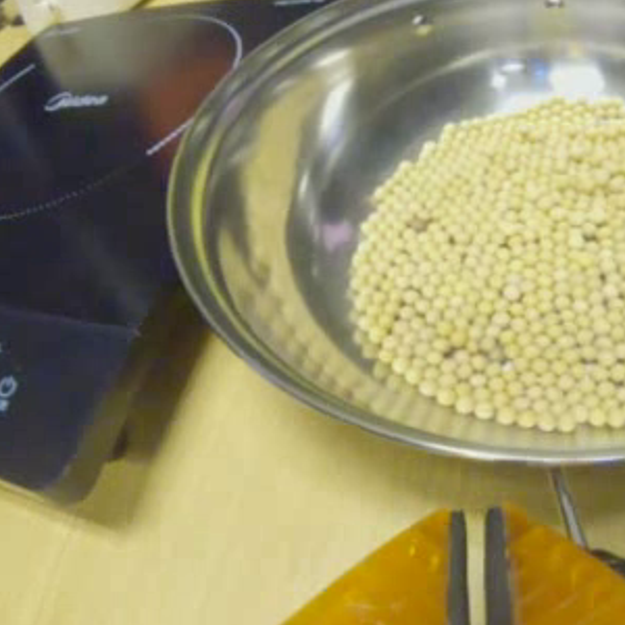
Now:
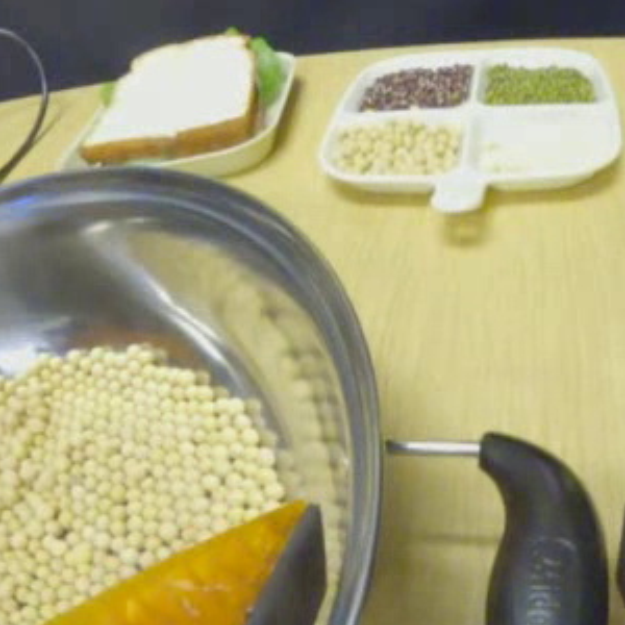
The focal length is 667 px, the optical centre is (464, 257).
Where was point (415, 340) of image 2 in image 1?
out of view
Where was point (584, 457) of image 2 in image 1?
out of view
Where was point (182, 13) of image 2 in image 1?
out of view
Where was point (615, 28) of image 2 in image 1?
out of view
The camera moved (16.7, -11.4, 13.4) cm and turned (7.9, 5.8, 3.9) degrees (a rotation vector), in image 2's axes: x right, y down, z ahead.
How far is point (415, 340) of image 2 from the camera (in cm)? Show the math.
Same point in image 1: out of view, so can't triangulate
Estimated depth: about 24.4 cm
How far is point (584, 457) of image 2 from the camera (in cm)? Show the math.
Same point in image 1: out of view, so can't triangulate
Estimated depth: about 19.7 cm
